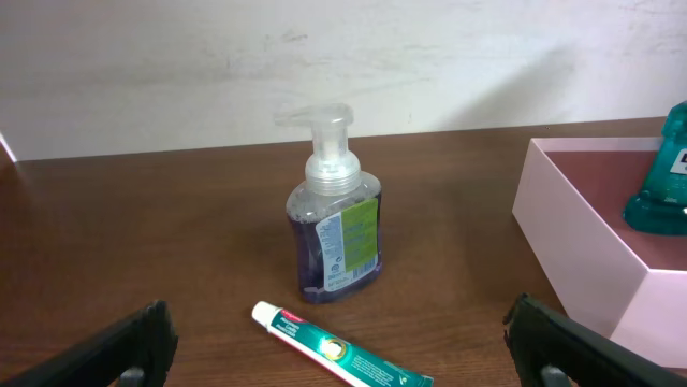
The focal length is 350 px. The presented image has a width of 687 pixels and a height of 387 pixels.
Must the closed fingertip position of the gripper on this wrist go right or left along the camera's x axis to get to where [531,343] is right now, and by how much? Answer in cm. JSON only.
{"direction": "right", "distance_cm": 4.6}

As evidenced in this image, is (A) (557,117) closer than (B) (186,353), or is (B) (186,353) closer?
(B) (186,353)

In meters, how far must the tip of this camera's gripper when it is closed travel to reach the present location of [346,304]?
0.220

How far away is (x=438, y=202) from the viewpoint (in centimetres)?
43.3

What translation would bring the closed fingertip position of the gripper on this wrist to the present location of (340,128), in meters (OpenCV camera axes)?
(-0.002, -0.079, 0.145)

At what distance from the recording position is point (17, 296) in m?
0.333

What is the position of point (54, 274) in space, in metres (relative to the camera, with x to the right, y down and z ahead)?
(-0.300, 0.083, 0.356)

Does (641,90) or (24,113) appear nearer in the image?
(24,113)

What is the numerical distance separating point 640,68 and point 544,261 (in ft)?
1.600

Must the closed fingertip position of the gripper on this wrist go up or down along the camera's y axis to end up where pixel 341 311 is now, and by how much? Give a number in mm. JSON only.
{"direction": "down", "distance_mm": 67}

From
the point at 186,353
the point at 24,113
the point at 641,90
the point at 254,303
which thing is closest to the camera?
the point at 186,353

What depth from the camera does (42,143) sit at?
59.2 cm

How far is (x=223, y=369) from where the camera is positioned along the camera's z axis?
25.9 cm

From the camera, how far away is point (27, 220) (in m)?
0.443

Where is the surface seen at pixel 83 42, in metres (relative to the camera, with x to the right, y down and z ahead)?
(-0.390, -0.226, 0.514)

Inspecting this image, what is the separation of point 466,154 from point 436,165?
6.0 cm

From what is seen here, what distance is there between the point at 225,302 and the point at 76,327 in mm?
127

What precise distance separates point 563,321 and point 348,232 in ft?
0.656

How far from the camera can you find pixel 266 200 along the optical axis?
1.493 ft

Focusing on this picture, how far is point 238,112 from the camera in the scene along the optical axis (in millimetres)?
583

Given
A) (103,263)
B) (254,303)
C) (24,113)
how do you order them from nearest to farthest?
(254,303), (103,263), (24,113)

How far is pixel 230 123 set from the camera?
1.940ft

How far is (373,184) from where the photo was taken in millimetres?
272

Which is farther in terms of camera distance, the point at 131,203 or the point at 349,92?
the point at 349,92

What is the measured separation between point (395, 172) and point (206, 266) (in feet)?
0.920

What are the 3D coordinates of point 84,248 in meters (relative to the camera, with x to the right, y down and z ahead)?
(-0.294, 0.062, 0.389)

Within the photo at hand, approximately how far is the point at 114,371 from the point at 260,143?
568 millimetres
